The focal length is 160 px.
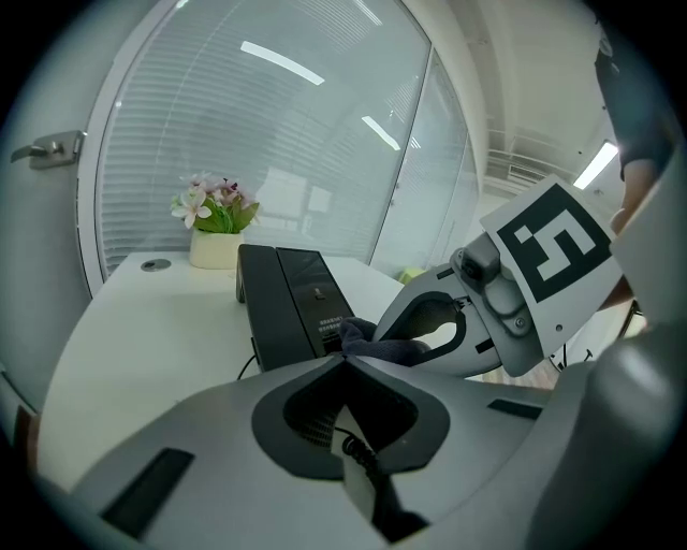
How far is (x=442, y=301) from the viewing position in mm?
122

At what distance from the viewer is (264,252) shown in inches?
7.13

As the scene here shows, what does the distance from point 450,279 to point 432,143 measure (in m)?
1.168

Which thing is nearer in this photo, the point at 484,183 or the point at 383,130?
the point at 383,130

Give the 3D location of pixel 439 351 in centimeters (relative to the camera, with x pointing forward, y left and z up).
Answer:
(10.5, -7.1, -5.6)

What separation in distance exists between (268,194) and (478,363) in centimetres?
54.4

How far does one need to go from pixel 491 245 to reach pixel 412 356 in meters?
0.100

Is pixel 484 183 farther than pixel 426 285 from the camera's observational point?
Yes

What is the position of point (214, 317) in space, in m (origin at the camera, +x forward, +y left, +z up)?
(0.178, 0.173, -0.054)

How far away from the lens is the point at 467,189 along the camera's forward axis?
5.562 feet

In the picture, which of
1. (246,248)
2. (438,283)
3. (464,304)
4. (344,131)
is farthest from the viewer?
(344,131)

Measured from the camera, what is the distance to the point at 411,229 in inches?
40.26

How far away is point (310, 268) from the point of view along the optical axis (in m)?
0.213

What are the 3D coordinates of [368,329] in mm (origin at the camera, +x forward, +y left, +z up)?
(151, -23, -51)

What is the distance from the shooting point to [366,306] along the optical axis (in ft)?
1.139

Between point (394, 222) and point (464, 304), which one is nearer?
point (464, 304)

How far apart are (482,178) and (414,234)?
2689 mm

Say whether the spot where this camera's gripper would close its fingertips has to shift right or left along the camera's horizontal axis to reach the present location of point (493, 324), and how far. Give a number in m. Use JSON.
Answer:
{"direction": "right", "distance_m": 0.092}

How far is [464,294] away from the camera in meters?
0.108

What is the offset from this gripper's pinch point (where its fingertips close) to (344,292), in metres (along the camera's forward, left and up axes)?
(0.268, 0.010, 0.015)

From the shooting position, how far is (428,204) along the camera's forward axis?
3.456 feet

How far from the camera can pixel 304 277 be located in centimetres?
19.3

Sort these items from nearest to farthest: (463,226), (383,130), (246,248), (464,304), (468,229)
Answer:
(464,304) < (246,248) < (383,130) < (463,226) < (468,229)

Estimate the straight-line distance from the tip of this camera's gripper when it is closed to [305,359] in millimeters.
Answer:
45

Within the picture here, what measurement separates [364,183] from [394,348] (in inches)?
26.35

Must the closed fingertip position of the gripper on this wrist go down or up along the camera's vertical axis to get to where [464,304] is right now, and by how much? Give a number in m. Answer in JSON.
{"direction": "up", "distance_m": 0.032}

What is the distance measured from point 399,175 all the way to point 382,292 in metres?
0.631
